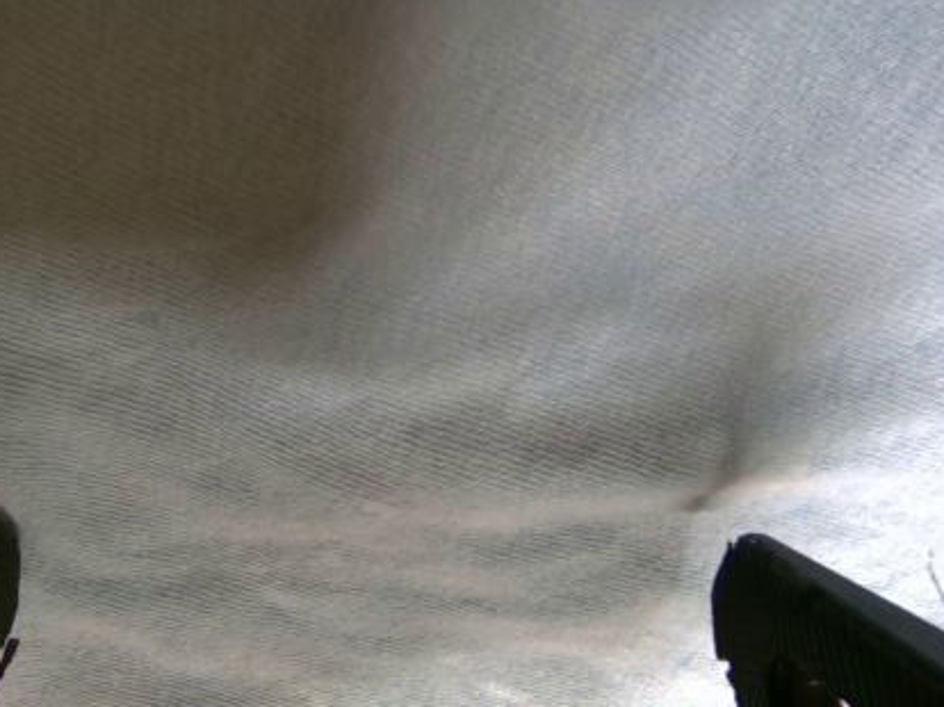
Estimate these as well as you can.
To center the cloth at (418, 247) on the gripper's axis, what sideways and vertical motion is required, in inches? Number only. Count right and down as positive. 0.2, -1.6
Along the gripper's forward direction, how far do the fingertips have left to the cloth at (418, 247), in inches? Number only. 0.2
